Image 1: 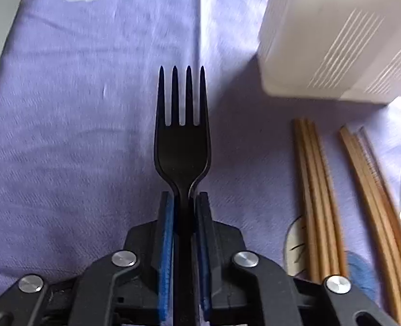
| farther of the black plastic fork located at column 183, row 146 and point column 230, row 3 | point column 230, row 3 |
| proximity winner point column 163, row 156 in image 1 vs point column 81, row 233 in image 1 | point column 163, row 156 in image 1 |
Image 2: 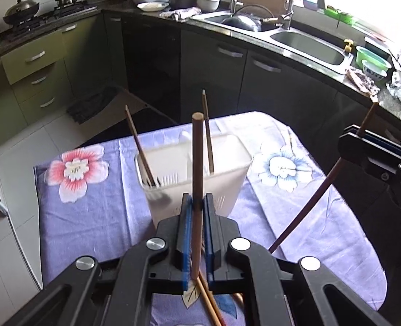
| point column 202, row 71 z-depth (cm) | 110.9 |
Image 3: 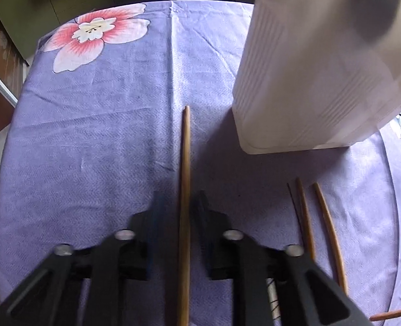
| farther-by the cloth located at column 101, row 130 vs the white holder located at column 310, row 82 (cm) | 7.7 |
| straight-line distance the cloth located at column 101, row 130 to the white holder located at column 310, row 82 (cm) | 14.7 |
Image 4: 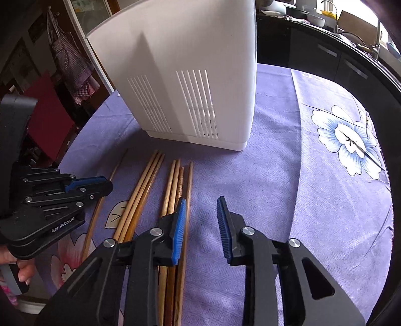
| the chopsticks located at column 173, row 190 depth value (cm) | 15.5 |
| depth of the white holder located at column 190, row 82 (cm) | 10.5 |
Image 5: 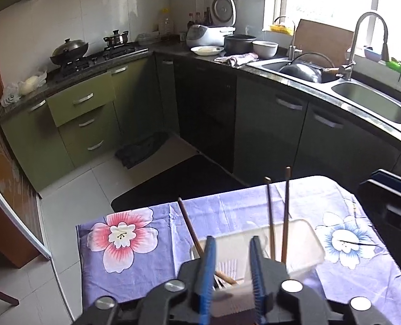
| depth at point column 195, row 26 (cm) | 139.6 |
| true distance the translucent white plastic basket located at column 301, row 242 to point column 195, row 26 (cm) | 158.8 |
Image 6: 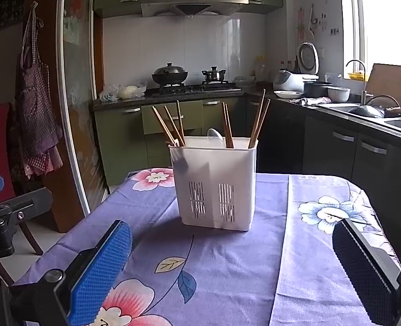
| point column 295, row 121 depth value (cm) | 136.0 |
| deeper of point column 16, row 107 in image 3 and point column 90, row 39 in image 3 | point column 90, row 39 in image 3 |
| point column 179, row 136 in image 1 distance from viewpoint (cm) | 13.6 |
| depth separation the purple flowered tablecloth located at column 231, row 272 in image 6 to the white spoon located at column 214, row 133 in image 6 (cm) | 10.2 |
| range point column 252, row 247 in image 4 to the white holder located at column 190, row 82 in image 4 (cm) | 11.5 |
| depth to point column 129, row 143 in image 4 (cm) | 21.0 |
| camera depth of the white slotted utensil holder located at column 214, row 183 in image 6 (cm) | 41.8 |
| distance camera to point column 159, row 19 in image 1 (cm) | 24.2 |
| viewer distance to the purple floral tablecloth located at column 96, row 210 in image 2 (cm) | 39.7 |
